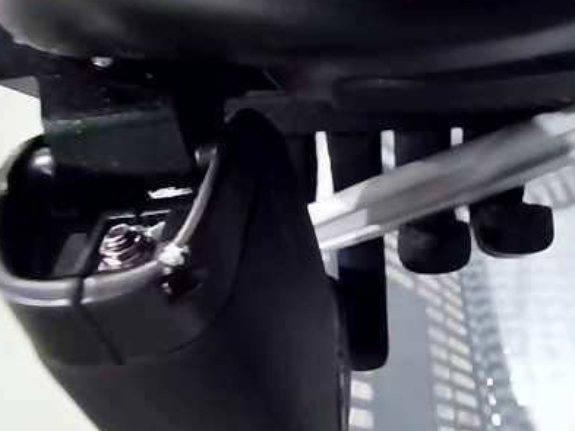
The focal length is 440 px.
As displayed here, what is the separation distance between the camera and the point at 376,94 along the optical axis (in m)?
0.058

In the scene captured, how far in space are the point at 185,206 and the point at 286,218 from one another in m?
0.015

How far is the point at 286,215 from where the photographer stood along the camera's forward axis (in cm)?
6.5

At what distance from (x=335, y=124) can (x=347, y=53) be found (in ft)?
0.090

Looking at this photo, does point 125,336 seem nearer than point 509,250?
Yes

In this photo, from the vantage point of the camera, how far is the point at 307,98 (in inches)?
2.45

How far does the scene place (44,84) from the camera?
0.189 ft

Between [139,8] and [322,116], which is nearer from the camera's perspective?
[139,8]

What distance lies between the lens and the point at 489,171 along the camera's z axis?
0.089 m

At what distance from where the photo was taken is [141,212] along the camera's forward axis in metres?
0.058

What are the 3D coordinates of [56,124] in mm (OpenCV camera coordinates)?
(-27, -11, 55)

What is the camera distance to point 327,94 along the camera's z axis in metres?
0.060

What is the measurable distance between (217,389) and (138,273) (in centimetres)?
1.9

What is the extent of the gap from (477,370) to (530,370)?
0.036 meters

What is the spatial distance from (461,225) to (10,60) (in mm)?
108

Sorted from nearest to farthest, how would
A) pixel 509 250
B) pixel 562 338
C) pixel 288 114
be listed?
pixel 288 114 < pixel 509 250 < pixel 562 338

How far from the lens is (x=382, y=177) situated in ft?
0.329

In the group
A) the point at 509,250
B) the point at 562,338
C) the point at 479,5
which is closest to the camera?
the point at 479,5

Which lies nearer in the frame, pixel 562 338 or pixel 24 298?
pixel 24 298

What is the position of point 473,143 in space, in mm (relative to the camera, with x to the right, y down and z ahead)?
(40, -15, 89)

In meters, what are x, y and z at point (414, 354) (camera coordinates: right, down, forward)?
(0.080, 0.087, 0.274)

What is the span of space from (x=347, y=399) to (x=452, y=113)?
0.211ft

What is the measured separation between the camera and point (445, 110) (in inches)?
2.54
